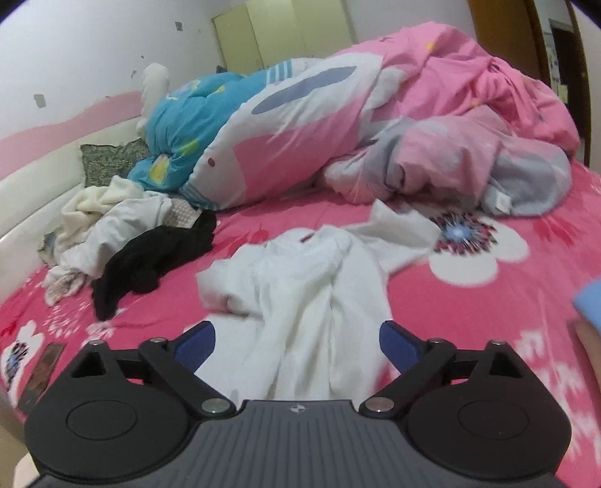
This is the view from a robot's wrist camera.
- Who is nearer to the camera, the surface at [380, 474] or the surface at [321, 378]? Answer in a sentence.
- Between the surface at [380, 474] and the surface at [321, 378], the one that comes first in depth is the surface at [380, 474].
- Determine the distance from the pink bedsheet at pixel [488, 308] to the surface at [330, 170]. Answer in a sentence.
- The estimated distance from the surface at [330, 170] to the pink bedsheet at pixel [488, 308] is 15.8 inches.
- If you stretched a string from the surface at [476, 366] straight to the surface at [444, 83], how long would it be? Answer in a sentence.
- Between the surface at [476, 366] and the surface at [444, 83], the distance is 27.8 inches.
